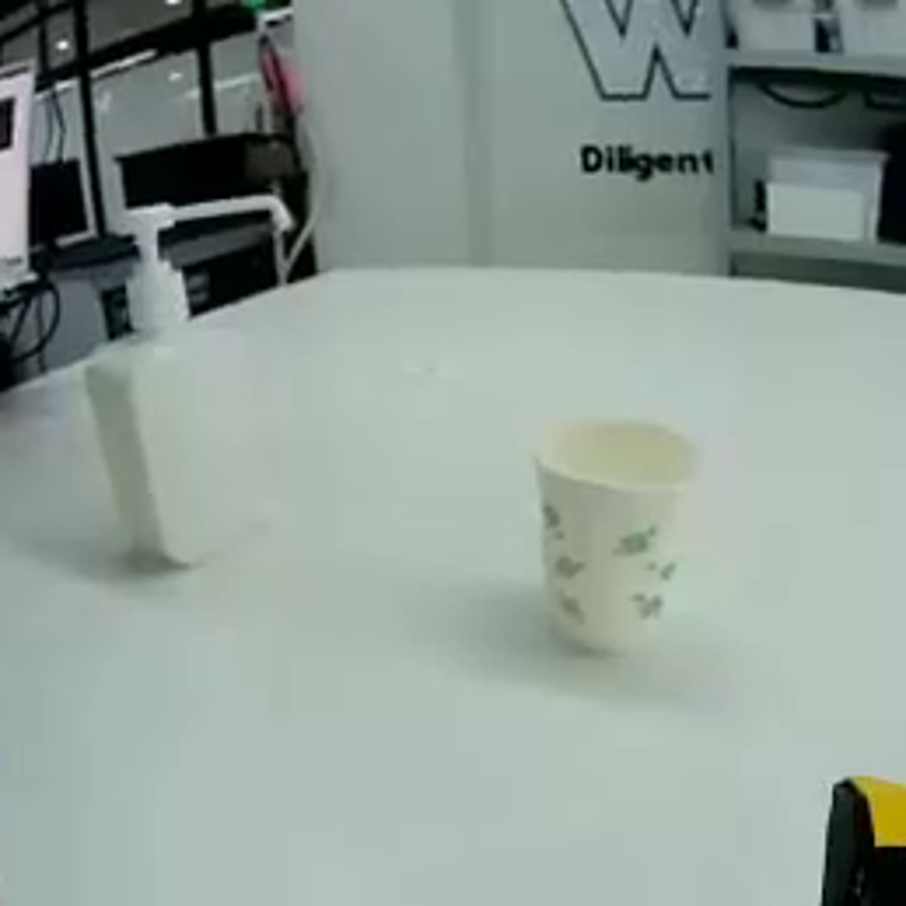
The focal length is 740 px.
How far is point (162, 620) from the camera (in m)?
0.34
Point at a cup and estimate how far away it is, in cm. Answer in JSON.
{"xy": [617, 550], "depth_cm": 26.6}
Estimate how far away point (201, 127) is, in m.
3.83
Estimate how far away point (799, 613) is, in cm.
29.1
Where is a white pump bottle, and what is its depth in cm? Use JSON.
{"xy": [176, 421], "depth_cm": 37.9}
